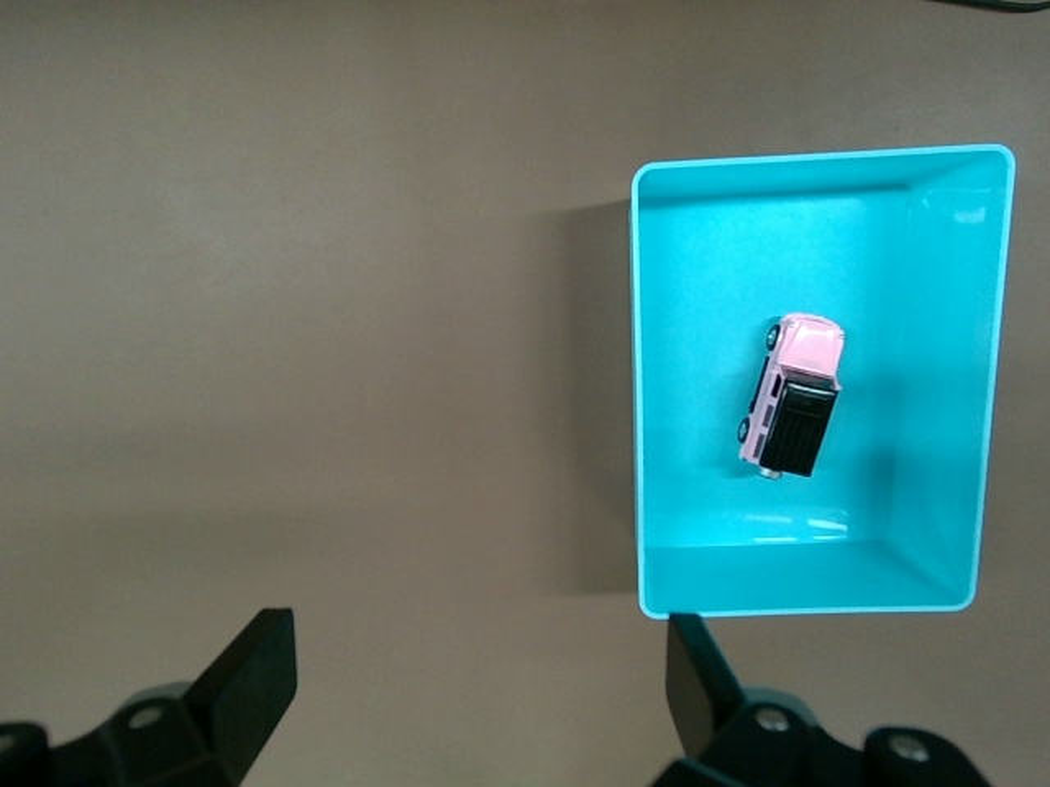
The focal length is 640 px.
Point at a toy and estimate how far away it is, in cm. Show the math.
Pixel: (781, 430)
Edge pixels: (768, 478), (817, 316)
Apparent size = sqrt((817 - 768)^2 + (478 - 316)^2) = 169 px
Actual size: about 13.1 cm
Distance = focal length * actual size / apparent size = 640 * 13.1 / 169 = 49.6 cm
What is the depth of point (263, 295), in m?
0.53
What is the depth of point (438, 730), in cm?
60.3
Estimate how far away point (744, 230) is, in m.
0.51
